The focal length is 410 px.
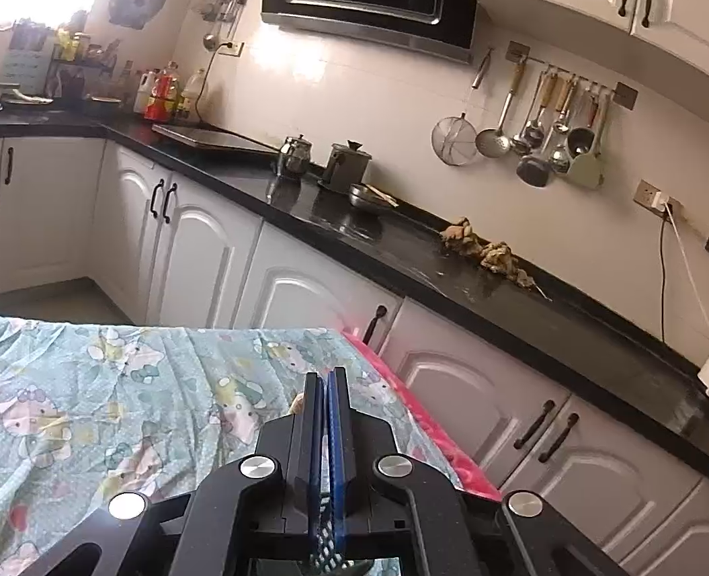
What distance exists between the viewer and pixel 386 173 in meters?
1.367

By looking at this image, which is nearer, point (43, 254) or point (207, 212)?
point (207, 212)

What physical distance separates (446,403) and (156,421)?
0.567m

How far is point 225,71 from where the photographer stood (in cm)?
162.6

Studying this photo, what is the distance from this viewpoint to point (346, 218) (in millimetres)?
1036

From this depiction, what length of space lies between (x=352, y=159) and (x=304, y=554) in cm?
130.4

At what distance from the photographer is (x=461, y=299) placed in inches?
30.28

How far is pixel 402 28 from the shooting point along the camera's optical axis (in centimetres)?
114.8

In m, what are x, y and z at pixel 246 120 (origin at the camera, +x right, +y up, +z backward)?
(-0.445, 0.708, -1.607)

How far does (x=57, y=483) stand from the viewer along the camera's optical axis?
31.3cm

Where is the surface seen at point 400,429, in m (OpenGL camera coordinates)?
(0.074, -0.220, -0.622)

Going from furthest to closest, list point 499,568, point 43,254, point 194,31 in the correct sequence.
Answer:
point 194,31
point 43,254
point 499,568

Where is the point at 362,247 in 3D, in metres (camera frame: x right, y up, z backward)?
(0.017, 0.085, -0.859)

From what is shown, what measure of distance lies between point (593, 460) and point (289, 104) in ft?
5.007

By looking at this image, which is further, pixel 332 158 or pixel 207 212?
pixel 332 158

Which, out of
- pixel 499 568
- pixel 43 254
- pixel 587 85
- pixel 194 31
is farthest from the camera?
pixel 194 31

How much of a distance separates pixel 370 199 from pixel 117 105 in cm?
121.0

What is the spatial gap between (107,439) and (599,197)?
1.290 metres

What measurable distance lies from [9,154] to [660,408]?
1.859 m

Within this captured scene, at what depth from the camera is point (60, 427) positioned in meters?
0.376

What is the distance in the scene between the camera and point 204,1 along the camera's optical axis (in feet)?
5.248

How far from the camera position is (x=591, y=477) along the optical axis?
2.228 feet

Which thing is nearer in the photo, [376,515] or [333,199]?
[376,515]
